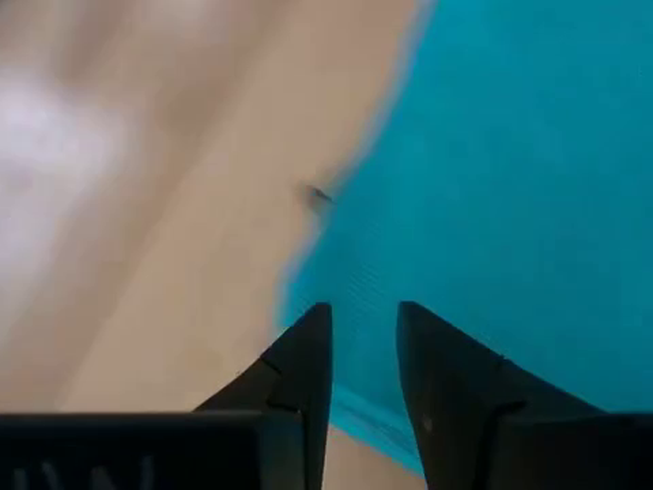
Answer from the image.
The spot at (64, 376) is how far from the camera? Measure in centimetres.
About 18.4 cm.
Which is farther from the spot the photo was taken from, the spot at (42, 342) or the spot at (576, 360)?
The spot at (42, 342).
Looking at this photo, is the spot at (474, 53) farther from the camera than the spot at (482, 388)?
Yep.
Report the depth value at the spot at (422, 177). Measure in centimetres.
About 15.4 cm.
